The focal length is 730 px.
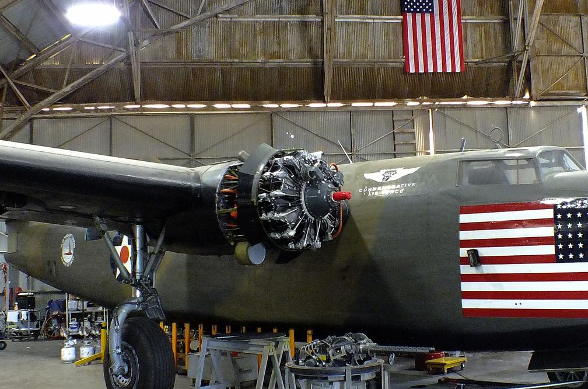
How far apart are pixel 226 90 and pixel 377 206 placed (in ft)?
64.8

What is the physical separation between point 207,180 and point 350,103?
19.4 m

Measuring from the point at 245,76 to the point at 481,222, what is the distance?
20841 millimetres

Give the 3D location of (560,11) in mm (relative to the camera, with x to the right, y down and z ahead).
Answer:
(11314, -7771, 29979)

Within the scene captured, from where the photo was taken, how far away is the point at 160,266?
1377 cm

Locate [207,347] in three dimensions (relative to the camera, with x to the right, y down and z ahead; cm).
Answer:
(-137, 246, 1185)

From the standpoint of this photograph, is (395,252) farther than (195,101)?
No

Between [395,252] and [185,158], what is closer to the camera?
[395,252]

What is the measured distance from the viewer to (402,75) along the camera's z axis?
29.3m

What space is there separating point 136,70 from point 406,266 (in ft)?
67.6

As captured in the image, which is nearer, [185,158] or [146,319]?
[146,319]

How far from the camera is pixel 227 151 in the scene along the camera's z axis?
1139 inches

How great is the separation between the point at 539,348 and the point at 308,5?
22.4 meters

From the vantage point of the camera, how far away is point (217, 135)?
2897 centimetres

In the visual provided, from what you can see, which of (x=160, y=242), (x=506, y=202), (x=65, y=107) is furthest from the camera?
(x=65, y=107)

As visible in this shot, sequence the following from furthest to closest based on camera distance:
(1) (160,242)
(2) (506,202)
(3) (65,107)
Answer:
(3) (65,107), (1) (160,242), (2) (506,202)

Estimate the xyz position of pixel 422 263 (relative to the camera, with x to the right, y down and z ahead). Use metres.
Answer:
(1.75, 0.94, 9.78)

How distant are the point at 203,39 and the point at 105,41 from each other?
3.67 m

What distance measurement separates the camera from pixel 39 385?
47.9 feet

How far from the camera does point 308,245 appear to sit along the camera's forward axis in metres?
9.60

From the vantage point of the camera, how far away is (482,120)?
2913 cm

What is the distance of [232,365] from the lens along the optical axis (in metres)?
12.9

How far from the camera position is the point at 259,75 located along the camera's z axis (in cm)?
2913
